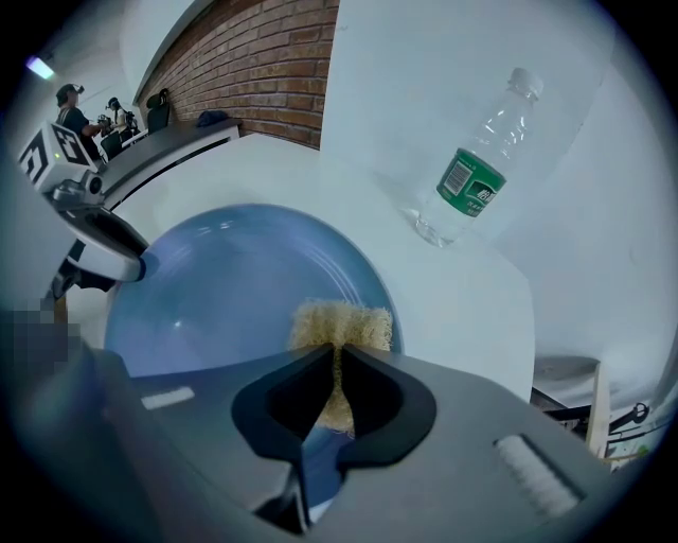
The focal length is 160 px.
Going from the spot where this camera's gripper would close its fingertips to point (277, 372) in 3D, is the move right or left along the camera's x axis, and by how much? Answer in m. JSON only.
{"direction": "left", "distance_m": 0.021}

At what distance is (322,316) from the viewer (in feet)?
0.403

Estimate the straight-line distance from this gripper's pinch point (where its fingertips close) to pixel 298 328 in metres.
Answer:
0.031

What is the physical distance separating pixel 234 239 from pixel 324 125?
1.010ft

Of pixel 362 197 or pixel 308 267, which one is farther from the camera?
pixel 362 197

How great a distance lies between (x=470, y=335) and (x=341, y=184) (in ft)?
0.938

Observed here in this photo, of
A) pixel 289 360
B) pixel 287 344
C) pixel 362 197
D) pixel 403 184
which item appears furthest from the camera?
pixel 403 184

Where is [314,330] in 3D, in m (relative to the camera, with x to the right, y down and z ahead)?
(-0.019, 0.051, 0.121)

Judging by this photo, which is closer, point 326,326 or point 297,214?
point 326,326

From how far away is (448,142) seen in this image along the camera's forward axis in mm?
184

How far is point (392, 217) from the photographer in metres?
0.224

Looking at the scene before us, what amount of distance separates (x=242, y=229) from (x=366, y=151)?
10.75 inches

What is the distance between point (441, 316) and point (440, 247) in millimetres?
104

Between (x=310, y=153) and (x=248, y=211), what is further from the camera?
(x=310, y=153)

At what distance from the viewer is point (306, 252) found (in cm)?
15.1

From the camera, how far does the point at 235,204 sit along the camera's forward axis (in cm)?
20.1

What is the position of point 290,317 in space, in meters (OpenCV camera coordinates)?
(-0.040, 0.044, 0.129)

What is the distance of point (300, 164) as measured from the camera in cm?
28.0

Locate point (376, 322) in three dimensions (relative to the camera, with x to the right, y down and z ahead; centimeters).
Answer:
(2.9, 4.3, 11.5)

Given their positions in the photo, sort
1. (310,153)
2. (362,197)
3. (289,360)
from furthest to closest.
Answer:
(310,153) > (362,197) > (289,360)

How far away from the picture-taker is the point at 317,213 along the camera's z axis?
0.681ft

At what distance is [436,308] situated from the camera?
157 millimetres

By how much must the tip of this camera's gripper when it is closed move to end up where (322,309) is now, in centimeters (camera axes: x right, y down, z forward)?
(-0.5, -1.9, 1.9)

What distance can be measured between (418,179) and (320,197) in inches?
7.30

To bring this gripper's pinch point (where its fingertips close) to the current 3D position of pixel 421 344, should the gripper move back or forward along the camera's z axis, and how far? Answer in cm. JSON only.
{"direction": "forward", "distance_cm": 2.8}

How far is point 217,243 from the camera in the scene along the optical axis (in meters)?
0.144

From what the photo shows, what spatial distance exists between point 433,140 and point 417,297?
24.9cm
